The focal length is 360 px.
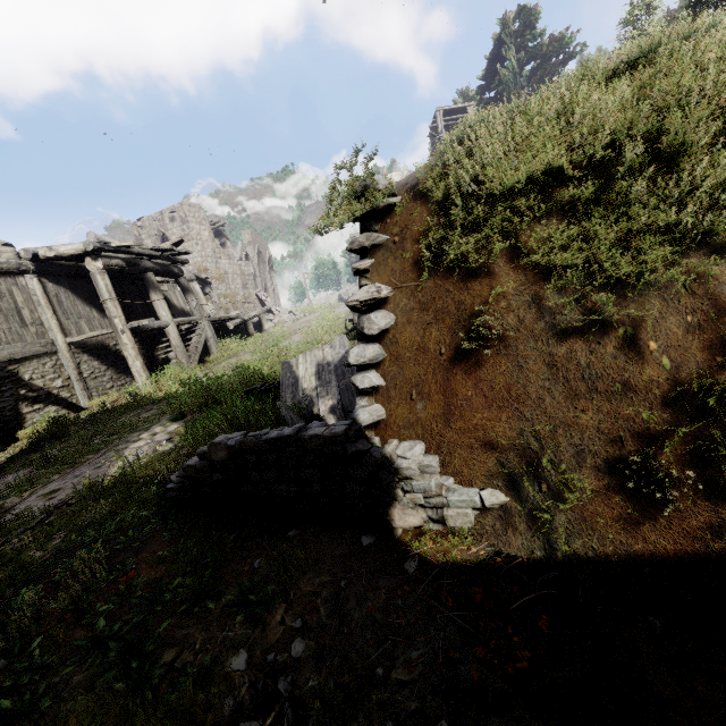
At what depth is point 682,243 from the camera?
90.1 inches

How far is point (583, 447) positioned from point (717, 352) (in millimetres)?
922

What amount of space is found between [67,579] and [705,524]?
16.8ft

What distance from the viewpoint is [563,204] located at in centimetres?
272

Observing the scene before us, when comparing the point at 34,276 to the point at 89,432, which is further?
the point at 34,276

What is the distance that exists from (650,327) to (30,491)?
815cm

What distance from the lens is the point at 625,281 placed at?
242cm

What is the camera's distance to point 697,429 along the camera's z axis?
2.11 m

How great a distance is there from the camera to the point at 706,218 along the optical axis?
2135 millimetres

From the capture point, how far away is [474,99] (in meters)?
37.1

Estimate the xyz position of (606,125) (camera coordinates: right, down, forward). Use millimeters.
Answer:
(1694, -1655, 2527)

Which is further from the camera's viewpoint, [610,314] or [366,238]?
[366,238]

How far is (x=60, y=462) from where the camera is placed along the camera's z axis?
257 inches

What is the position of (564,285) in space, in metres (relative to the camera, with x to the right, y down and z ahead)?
(1.45, -0.56, 2.62)

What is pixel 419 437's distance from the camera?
10.7 ft

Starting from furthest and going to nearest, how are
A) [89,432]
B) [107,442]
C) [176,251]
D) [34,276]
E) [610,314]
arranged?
1. [176,251]
2. [34,276]
3. [89,432]
4. [107,442]
5. [610,314]

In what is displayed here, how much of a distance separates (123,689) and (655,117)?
4889 millimetres

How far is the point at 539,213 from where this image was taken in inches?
110

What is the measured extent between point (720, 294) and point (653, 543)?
1521 mm

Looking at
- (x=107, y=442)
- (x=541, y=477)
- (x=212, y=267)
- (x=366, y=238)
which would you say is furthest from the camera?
(x=212, y=267)

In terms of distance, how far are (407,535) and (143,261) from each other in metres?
14.0

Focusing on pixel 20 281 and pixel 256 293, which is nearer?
pixel 20 281

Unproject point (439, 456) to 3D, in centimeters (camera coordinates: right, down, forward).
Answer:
(66, 80, 311)
